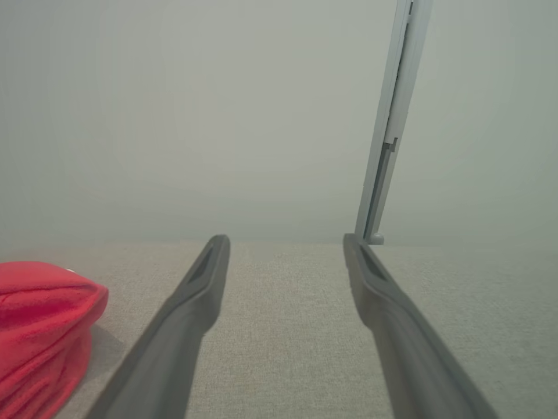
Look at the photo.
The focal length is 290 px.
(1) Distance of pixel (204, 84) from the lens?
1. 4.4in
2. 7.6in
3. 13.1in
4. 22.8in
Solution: 4. 22.8in
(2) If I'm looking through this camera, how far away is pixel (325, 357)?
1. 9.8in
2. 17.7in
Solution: 1. 9.8in
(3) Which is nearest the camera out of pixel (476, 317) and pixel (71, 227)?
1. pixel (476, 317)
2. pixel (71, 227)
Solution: 1. pixel (476, 317)
